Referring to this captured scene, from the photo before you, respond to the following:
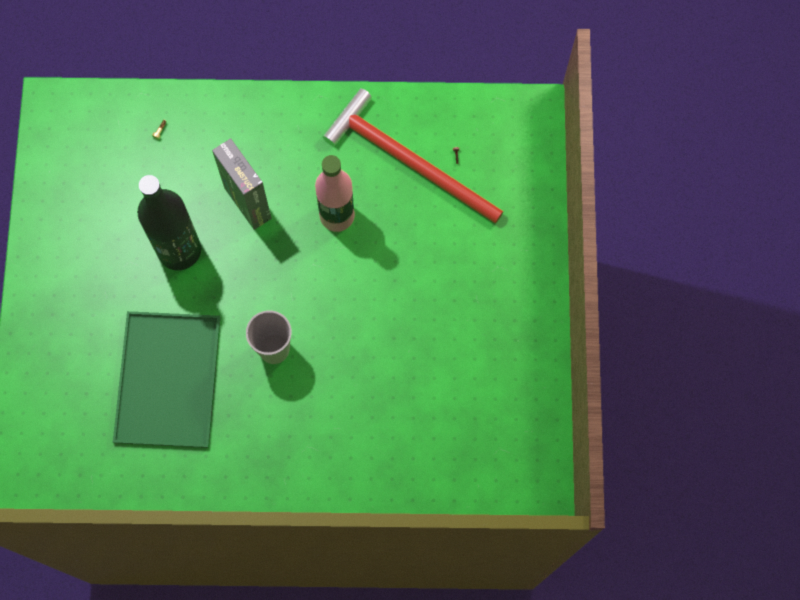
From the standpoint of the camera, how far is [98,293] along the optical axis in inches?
91.38

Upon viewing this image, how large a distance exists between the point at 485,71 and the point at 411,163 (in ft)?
3.725

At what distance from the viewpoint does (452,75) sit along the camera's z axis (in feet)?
11.259

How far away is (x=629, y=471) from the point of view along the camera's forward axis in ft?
10.340

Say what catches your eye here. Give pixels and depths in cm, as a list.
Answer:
- tray (167, 379): 227.6 cm
- hammer (405, 155): 236.8 cm

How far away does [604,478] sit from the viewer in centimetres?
314.7

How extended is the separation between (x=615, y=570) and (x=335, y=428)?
109.2cm

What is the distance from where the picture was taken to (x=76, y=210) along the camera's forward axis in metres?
2.363

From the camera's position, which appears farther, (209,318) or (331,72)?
(331,72)

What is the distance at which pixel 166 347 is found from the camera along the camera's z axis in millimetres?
2292

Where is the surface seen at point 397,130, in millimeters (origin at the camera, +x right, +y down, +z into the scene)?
(-4, -296, 2408)

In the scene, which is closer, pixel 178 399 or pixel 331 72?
pixel 178 399

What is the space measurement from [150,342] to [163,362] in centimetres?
4.1

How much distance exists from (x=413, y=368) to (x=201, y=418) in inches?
14.08

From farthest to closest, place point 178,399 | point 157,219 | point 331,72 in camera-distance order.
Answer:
1. point 331,72
2. point 178,399
3. point 157,219

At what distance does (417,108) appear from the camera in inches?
95.29

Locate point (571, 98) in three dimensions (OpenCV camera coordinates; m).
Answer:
(0.289, -0.340, 2.328)

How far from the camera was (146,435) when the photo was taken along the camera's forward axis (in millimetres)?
2250
